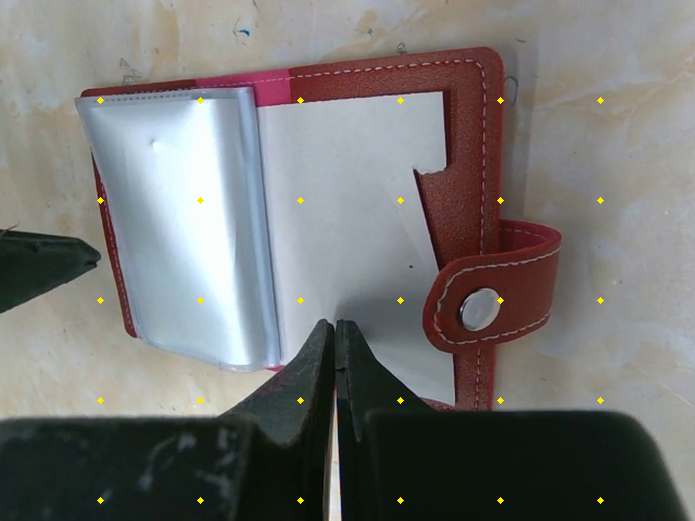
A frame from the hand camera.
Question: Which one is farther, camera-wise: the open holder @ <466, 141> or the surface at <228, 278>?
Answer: The surface at <228, 278>.

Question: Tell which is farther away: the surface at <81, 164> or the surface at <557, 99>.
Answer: The surface at <81, 164>.

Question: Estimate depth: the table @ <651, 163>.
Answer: Approximately 4.0 inches.

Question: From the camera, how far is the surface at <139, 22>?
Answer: Approximately 6.5 inches.

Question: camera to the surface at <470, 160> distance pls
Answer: Approximately 4.6 inches.

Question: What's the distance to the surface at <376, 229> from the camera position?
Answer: Approximately 5.3 inches.

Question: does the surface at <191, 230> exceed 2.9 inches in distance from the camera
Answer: Yes.

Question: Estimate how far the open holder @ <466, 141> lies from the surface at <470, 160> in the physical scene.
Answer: Approximately 0.2 inches.

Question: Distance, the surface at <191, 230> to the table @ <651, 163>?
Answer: Approximately 5.2 inches.

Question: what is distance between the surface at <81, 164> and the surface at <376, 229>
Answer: Approximately 5.7 inches.

